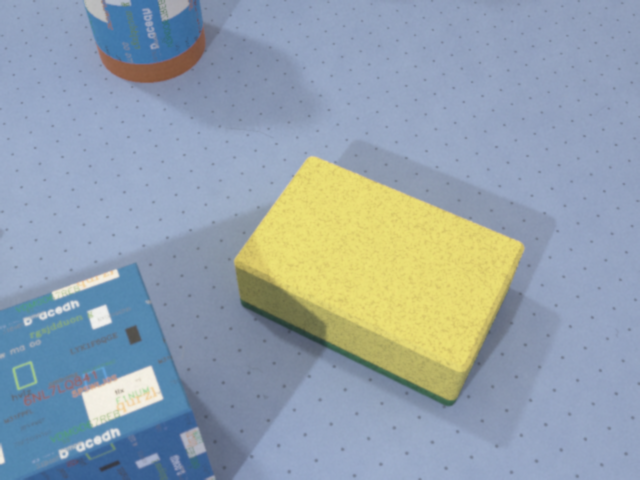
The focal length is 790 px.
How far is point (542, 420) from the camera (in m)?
0.35
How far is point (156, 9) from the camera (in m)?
0.42
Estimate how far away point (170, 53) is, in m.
0.45
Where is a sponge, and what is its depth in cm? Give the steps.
Location: (378, 277)
Opposite edges: (263, 220), (490, 327)
Size in pixels = sqrt((490 - 263)^2 + (327 - 220)^2) = 251 px
True size ≈ 11.1 cm
Depth = focal length * true size / size in pixels = 790 * 11.1 / 251 = 34.9 cm
